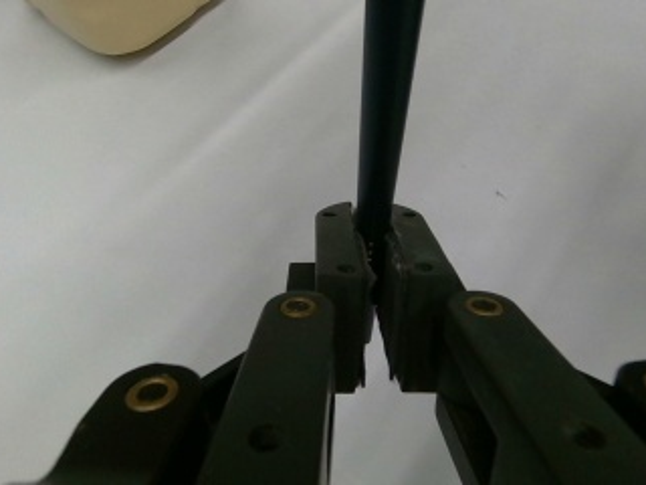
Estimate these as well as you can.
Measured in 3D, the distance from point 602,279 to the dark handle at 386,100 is 135 mm.
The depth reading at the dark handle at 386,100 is 78 mm.
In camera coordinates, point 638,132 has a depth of 194 mm.
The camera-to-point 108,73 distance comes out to 200 mm.
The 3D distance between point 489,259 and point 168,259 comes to 121 mm.
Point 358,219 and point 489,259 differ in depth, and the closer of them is point 358,219.
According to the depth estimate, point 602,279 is 164 mm from the camera.
